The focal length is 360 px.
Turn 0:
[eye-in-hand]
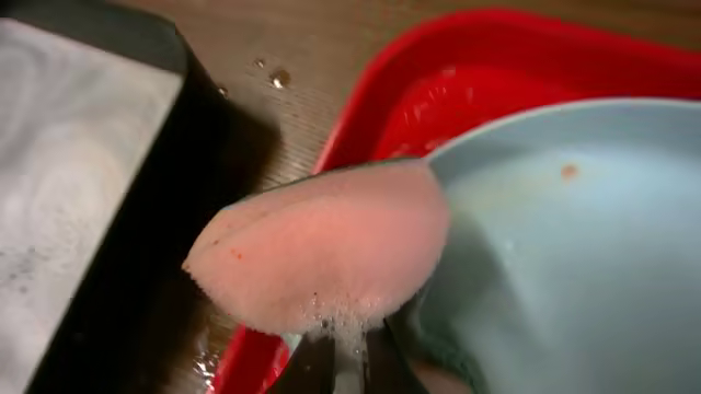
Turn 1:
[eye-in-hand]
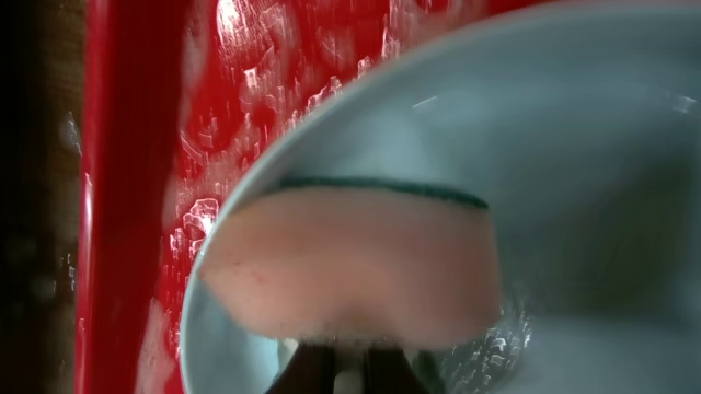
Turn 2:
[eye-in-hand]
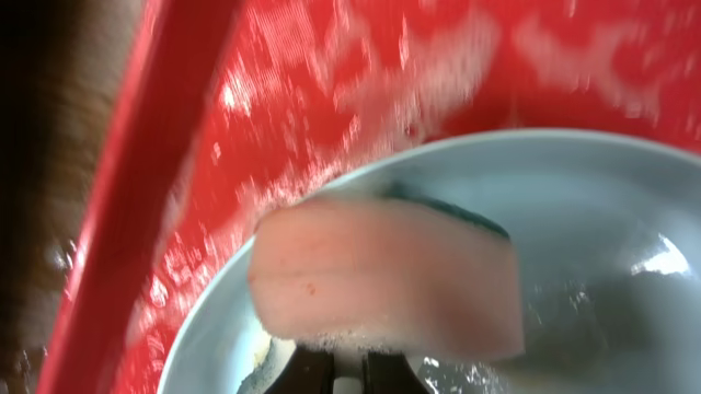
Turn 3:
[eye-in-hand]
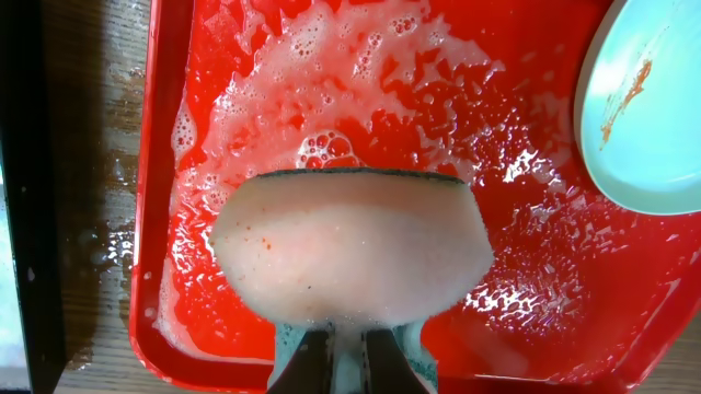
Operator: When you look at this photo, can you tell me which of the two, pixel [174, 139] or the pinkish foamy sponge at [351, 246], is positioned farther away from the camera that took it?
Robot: Pixel [174, 139] is the more distant one.
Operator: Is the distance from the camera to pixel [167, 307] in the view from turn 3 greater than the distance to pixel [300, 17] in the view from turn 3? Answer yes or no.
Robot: Yes.
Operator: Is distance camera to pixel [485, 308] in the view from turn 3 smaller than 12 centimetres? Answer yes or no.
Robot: No.
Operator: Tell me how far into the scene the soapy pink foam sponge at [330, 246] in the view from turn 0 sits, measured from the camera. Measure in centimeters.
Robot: Estimated at 7.7 centimetres.
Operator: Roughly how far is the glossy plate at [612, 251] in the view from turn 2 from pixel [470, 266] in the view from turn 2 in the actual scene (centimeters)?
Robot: It's about 4.0 centimetres.
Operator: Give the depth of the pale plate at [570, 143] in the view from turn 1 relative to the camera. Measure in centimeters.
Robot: Its depth is about 7.8 centimetres.
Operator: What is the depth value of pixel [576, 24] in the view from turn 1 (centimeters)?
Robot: Around 6.8 centimetres.
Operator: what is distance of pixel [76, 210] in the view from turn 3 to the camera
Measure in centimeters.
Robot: About 19.2 centimetres.
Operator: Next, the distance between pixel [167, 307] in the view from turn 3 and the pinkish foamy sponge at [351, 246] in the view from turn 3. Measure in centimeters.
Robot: Straight line: 19.2 centimetres.
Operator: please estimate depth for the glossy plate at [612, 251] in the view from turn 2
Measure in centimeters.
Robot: I'd say 9.1 centimetres.
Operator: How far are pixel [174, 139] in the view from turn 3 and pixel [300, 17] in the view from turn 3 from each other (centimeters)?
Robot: approx 8.8 centimetres
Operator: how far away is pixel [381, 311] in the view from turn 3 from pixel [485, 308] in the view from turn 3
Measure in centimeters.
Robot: It comes to 21.3 centimetres.
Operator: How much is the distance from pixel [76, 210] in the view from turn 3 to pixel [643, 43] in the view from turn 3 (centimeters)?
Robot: Best guess: 31.8 centimetres.
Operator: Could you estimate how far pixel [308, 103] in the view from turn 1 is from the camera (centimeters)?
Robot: Maybe 8.4 centimetres.
